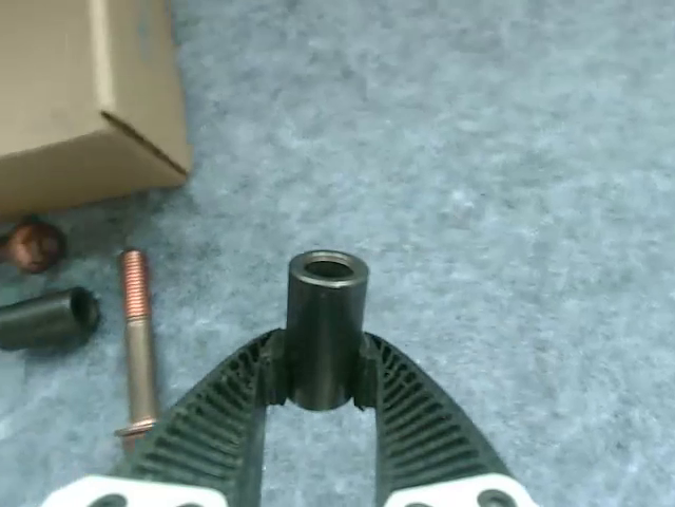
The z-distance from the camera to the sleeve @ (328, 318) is 10.6cm.
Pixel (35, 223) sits 18.6cm from the camera.
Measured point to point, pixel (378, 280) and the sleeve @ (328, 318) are 7.3cm apart.
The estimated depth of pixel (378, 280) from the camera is 17.7cm.
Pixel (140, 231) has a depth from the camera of 19.1cm.
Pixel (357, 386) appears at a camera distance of 11.6cm.
